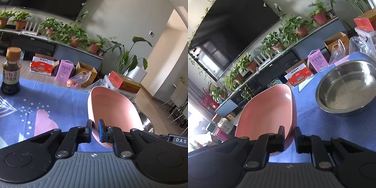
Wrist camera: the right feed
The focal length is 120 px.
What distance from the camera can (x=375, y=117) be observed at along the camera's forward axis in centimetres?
11.3

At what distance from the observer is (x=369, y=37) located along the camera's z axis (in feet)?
2.144

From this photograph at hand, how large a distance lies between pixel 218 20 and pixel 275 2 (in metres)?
0.761

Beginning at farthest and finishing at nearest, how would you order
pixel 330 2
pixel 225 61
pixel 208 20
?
1. pixel 225 61
2. pixel 208 20
3. pixel 330 2

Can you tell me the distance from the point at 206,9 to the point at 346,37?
1743mm

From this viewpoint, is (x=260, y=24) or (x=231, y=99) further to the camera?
(x=231, y=99)

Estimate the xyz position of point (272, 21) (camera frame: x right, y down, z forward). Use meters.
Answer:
(-0.119, -0.836, 1.248)

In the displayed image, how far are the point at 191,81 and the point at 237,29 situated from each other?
1.501 meters

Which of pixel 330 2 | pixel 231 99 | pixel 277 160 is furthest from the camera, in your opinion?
pixel 231 99

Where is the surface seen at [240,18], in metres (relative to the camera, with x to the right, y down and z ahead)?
(-0.509, -0.916, 1.228)

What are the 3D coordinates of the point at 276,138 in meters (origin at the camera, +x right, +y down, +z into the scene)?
(-0.004, 0.034, 0.090)

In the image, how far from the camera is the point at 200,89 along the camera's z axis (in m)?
2.053

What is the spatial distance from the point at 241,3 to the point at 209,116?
1.943m

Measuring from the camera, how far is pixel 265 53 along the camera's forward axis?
1.475 metres

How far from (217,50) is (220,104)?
35.69 inches

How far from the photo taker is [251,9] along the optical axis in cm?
116.0

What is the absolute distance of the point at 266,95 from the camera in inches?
8.21

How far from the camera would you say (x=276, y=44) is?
1272 millimetres

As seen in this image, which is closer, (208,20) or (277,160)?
(277,160)

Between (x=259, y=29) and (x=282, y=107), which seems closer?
(x=282, y=107)

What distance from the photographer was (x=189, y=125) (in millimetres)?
1815

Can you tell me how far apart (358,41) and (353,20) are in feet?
1.988

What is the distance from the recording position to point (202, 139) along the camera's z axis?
1084 millimetres
